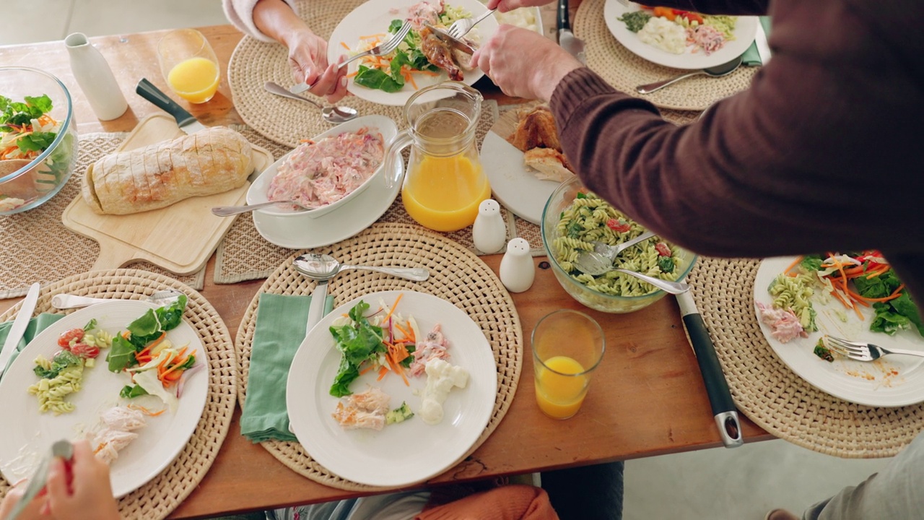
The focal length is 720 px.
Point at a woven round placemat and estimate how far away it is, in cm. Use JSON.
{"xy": [442, 284], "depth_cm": 103.1}
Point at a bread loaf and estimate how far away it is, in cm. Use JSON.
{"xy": [168, 171], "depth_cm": 111.9}
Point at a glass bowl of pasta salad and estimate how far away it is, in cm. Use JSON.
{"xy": [612, 230], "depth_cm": 99.7}
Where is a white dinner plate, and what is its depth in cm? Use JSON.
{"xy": [406, 437], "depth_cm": 89.1}
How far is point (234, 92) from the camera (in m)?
1.265
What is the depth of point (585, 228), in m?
0.998
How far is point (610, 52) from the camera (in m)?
1.314
